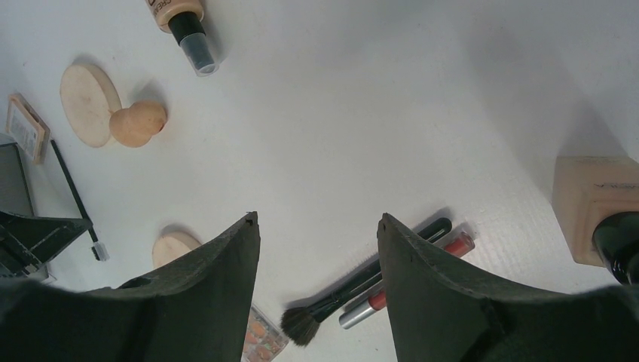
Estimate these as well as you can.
Suppose the picture is rotated 270 degrees clockwise. Is the tan bottle at <178, 14> then in the top or bottom half? -> bottom
Scanning this photo from bottom to top, which of the tan bottle at <178, 14> or the round powder disc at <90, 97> do you reach last? -> the tan bottle
Which half of the frame is the better place to drop a tool that must not touch the round powder disc, right or left? -> right
If you stood in front of the camera facing into its lens, which hand would be on the side of the round powder disc: left or right? -> right
